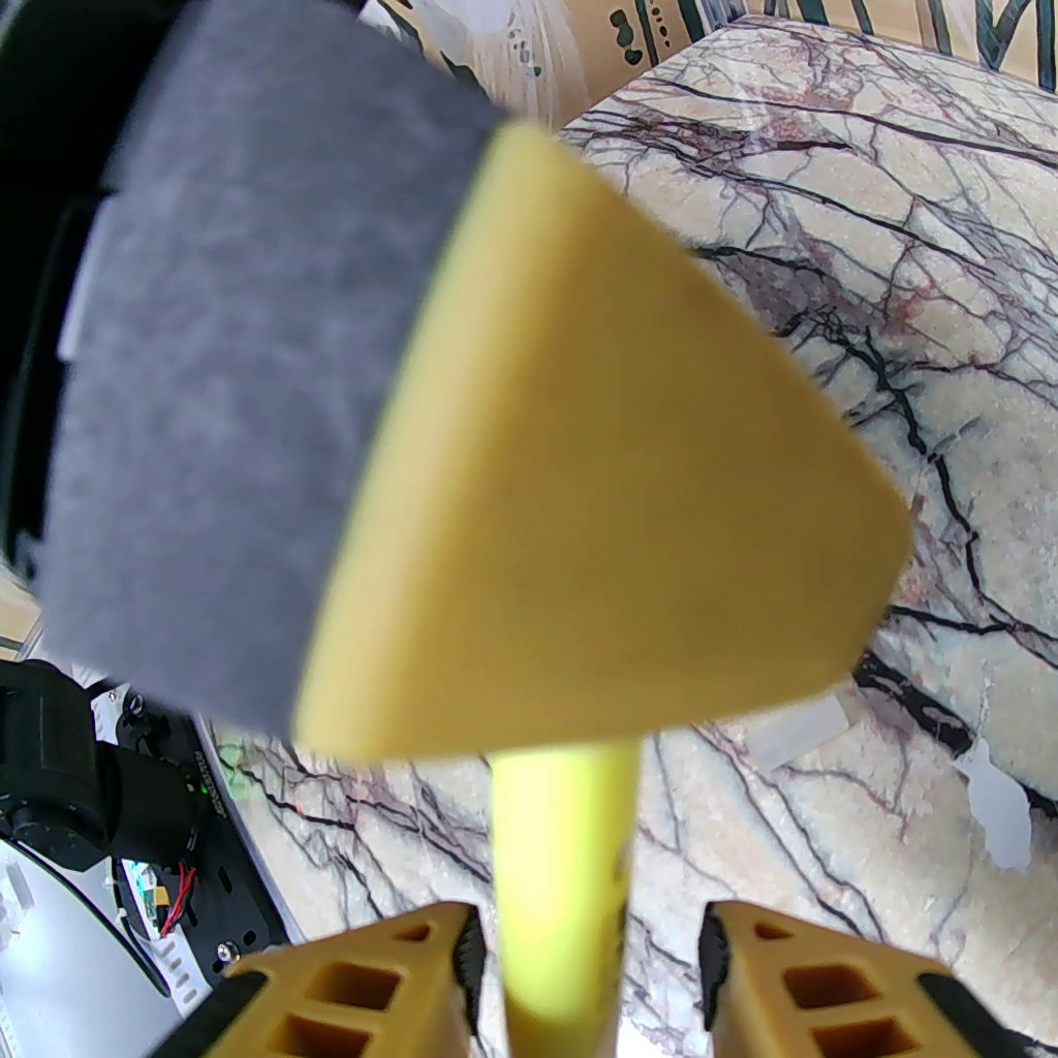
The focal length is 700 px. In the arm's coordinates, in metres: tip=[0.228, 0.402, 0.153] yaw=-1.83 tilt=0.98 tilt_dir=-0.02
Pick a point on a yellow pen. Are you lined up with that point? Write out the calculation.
Yellow pen: pixel (564, 879)
Spot straight below the gripper: (611, 880)
Gap right in the image ~ 0.002 m
Gap up in the image ~ 0.001 m
Image right, in the arm's axes = (cos(yaw), sin(yaw)) = (cos(-1.83), sin(-1.83)) = (-0.256, -0.967)
Image up, in the arm's axes = (-sin(yaw), cos(yaw)) = (0.967, -0.256)
Move = gap right * image right + gap up * image up = 0.002 * (-0.256, -0.967) + 0.001 * (0.967, -0.256) = (0.000, -0.002) m
Target = tip + move = (0.228, 0.402) + (0.000, -0.002) = (0.228, 0.400) m
Length of the move = sqrt(0.000**2 + (-0.002)**2) = 0.002 m
Lined up (within 0.02 m)? 0.002 < 0.02, so yes
